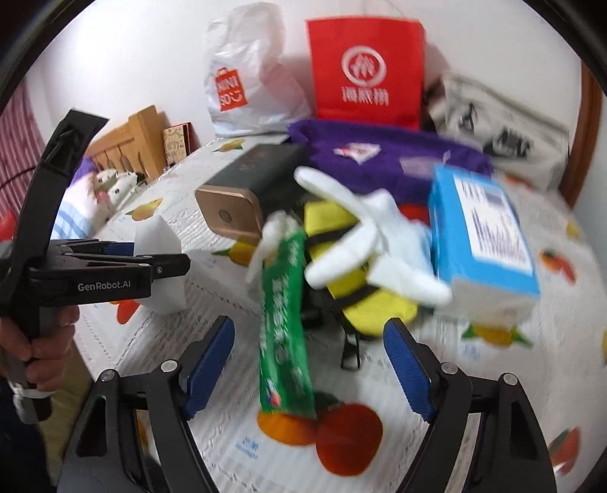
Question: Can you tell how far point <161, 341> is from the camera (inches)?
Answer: 6.7 inches from the camera.

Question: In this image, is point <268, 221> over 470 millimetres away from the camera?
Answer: nope

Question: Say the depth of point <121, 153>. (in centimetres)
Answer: That's 87.7 centimetres.

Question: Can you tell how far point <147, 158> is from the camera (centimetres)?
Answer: Close to 77.0 centimetres.

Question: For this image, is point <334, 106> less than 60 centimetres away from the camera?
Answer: yep

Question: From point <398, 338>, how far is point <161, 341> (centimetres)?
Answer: It comes to 19.2 centimetres.

